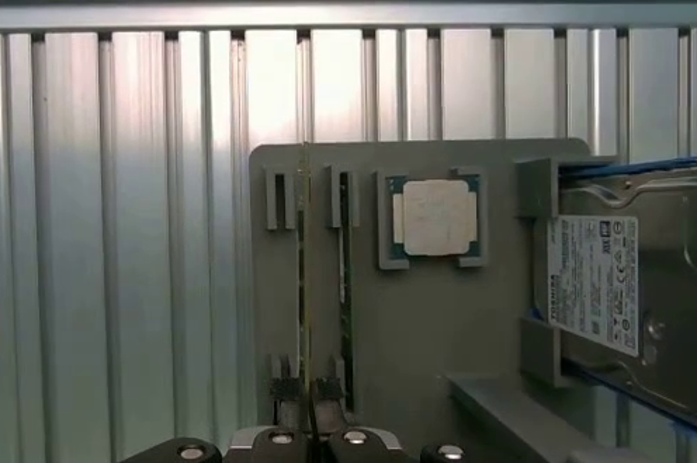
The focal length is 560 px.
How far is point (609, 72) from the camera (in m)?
0.34
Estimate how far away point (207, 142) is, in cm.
33.7
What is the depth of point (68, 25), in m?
0.33
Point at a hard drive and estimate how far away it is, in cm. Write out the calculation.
Position in the image: (613, 289)
Edges: (628, 167), (628, 394)
Apparent size = 394 − 167 = 227 px
Physical size ≈ 10.4 cm
Distance from the camera = focal length × physical size / apparent size = 560 × 10.4 / 227 = 25.7 cm
